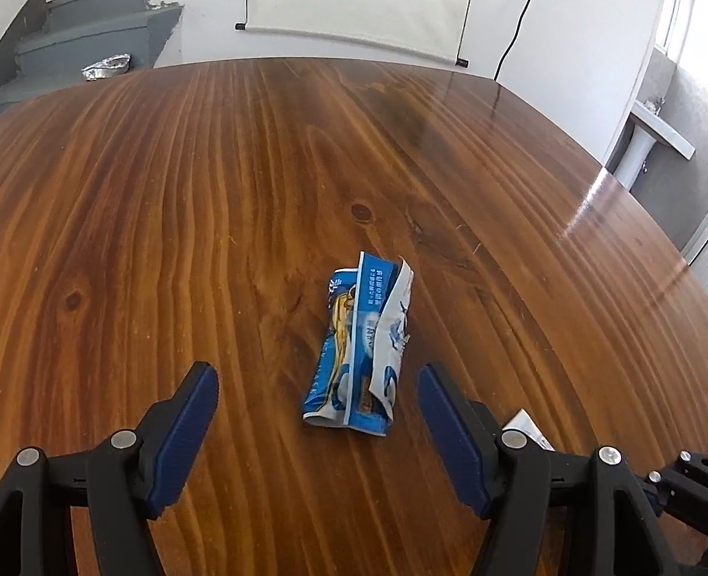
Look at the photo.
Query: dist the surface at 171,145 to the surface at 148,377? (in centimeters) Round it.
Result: 23 cm
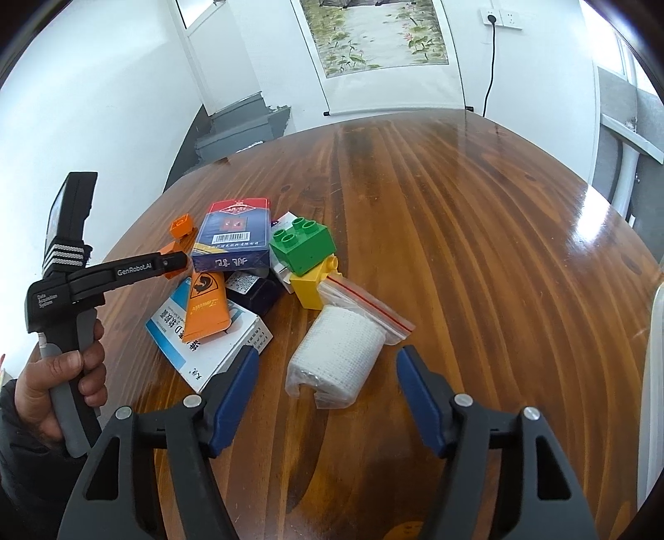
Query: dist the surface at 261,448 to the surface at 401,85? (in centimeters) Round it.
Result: 132 cm
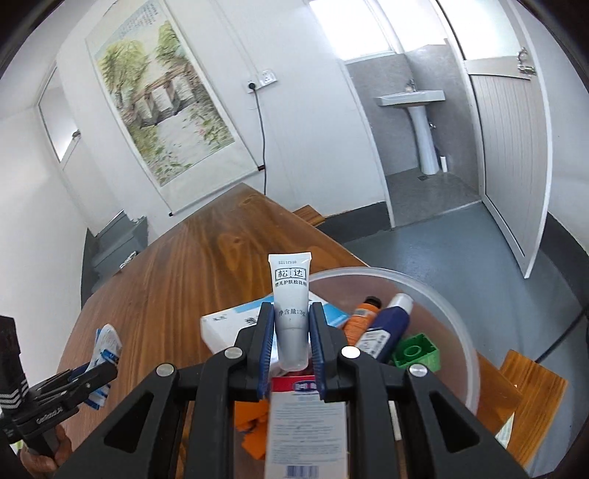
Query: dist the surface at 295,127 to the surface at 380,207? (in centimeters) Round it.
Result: 71 cm
